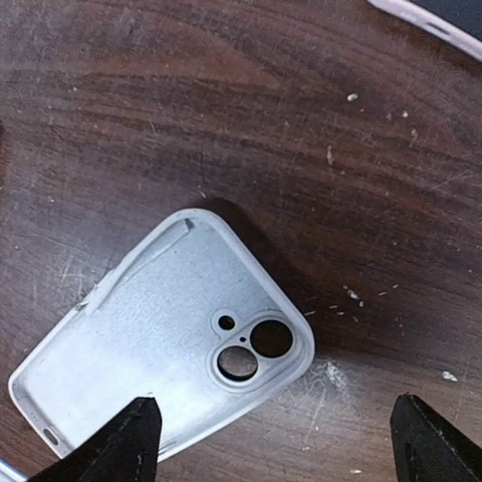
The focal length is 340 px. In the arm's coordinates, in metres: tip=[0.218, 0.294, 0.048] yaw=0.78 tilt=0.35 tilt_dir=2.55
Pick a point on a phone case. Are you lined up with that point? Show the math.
Phone case: at (148, 335)
Spot straight below the gripper: (281, 368)
Error right in the picture ≈ -0.055 m
Error up in the picture ≈ 0.012 m
Picture right, in the arm's axes = (cos(yaw), sin(yaw)) = (cos(0.78), sin(0.78)) = (0.711, 0.703)
Picture up, in the arm's axes = (-sin(yaw), cos(yaw)) = (-0.703, 0.711)
Move = error right × picture right + error up × picture up = -0.055 × (0.711, 0.703) + 0.012 × (-0.703, 0.711) = (-0.048, -0.030) m
New position = tip + move = (0.218, 0.294) + (-0.048, -0.030) = (0.170, 0.264) m
Distance to move = √((-0.048)² + (-0.030)²) = 0.057 m
Lined up (within 0.02 m)? 0.057 ≥ 0.02, so no
